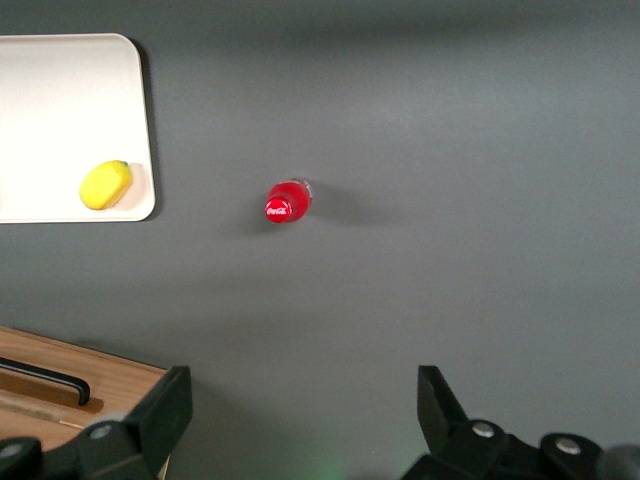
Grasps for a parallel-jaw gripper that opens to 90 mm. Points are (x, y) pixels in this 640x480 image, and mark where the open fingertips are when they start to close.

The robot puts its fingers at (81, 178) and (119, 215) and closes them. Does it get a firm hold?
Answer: Yes

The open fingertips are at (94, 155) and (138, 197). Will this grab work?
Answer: Yes

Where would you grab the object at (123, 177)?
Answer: [[105, 155], [118, 214]]

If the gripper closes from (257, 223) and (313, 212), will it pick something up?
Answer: Yes

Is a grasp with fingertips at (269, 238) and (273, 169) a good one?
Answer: Yes

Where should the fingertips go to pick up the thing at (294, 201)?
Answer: [[253, 207], [311, 197]]

